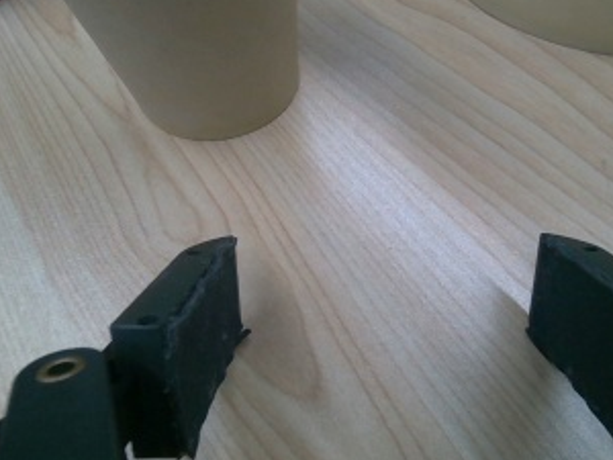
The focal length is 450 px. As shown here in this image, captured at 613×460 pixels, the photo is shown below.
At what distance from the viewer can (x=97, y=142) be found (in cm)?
14.1

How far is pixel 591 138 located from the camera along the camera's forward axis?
12.6 cm

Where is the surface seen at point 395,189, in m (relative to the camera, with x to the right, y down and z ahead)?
(0.025, -0.011, 0.123)

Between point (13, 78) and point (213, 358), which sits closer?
point (213, 358)

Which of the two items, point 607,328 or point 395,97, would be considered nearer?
point 607,328

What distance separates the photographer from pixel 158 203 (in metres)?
0.127

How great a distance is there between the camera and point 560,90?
137 mm

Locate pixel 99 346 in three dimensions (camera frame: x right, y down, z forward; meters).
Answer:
(-0.048, 0.027, 0.108)

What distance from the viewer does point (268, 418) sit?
9.6cm

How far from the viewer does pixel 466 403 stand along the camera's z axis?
0.093 meters

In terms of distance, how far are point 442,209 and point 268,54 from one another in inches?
2.47

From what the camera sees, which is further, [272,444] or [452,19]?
[452,19]

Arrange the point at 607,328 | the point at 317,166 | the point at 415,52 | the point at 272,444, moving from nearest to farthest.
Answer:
the point at 607,328 → the point at 272,444 → the point at 317,166 → the point at 415,52

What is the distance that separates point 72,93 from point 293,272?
100mm

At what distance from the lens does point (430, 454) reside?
0.293ft

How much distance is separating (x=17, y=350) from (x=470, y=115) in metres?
0.137

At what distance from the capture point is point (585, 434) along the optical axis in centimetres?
8.8

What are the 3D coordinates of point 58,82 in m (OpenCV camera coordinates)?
(-0.082, -0.049, 0.156)

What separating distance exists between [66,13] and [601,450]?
217mm

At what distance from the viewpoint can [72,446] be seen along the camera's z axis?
0.048 meters

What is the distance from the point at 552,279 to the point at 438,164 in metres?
0.056

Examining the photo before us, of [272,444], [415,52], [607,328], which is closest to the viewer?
[607,328]

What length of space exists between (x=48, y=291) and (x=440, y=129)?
0.116 meters
